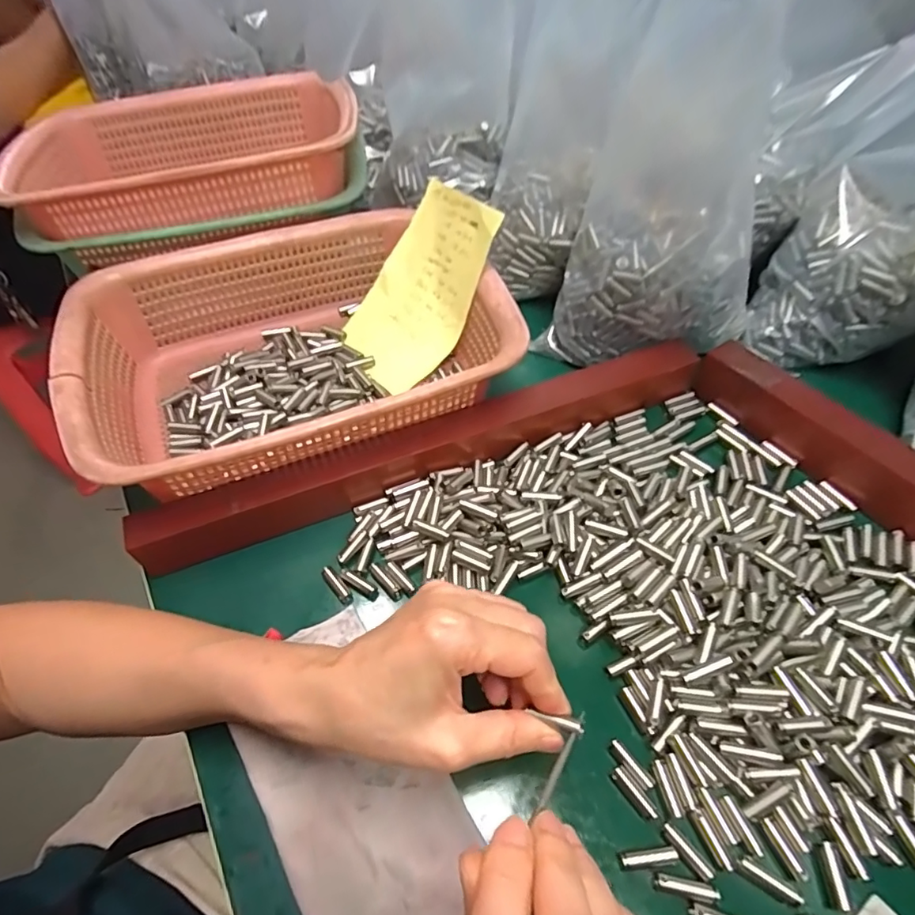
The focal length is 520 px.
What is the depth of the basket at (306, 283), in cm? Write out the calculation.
Edge pixels: (54, 415), (499, 274)
Real size ≈ 34.7 cm
Size in the image = sqrt((499 - 54)^2 + (415 - 274)^2) = 467 px
Distance = focal length * real size / size in the image = 520 * 34.7 / 467 = 38.6 cm
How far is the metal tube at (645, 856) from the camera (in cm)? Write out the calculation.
Edge pixels: (620, 863), (679, 854)
Real size ≈ 2.7 cm
Size in the image = sqrt((679 - 620)^2 + (863 - 854)^2) = 60 px
Distance = focal length * real size / size in the image = 520 * 2.7 / 60 = 23.4 cm
